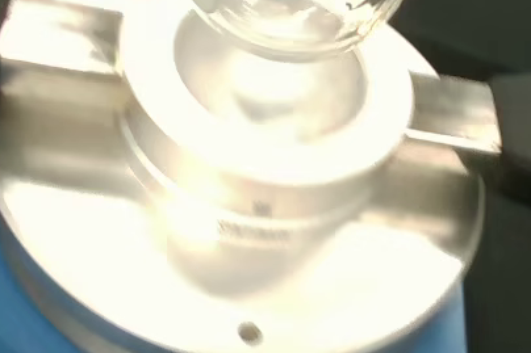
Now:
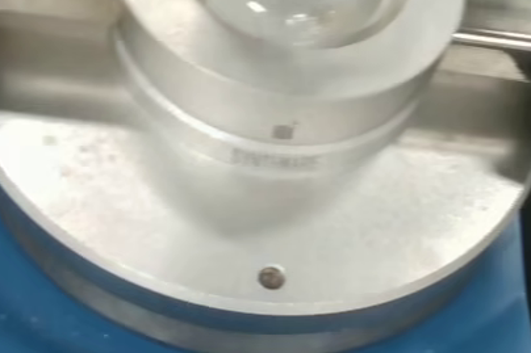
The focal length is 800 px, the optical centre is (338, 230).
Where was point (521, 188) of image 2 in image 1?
[462, 263]
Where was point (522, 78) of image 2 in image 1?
[462, 169]
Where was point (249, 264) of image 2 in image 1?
[230, 321]
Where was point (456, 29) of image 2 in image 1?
[407, 127]
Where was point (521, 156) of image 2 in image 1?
[461, 236]
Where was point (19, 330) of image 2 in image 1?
out of view
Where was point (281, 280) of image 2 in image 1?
[258, 336]
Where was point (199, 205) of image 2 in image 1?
[188, 268]
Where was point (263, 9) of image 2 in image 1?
[251, 108]
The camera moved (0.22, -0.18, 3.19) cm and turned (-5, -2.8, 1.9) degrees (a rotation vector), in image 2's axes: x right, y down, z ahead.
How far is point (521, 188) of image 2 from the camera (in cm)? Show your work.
Same point in image 1: (462, 263)
Lens distortion: small
With the camera's turn undone = (462, 263) rotated by (5, 2.8, -1.9) degrees = (502, 188)
Shift in x = 502 − 521 = -19 px
Pixels from centre = 502 − 338 = 164 px
Depth = (focal length × move right − pixels from centre × move ahead) / shift = (800 × 0.22 − 164 × 3.19) / (-19) = (176 − 523.16) / (-19) = -347.16 / (-19) = 18.3 cm
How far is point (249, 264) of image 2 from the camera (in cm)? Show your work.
Same point in image 1: (230, 321)
Lens distortion: small
With the camera's turn undone = (230, 321) rotated by (5, 2.8, -1.9) degrees = (272, 253)
Shift in x = 272 − 249 = 23 px
Pixels from centre = 272 − 338 = -66 px
Depth = (focal length × move right − pixels from centre × move ahead) / shift = (800 × 0.22 − (-66) × 3.19) / 23 = (176 − (-210.54)) / 23 = 386.54 / 23 = 16.8 cm
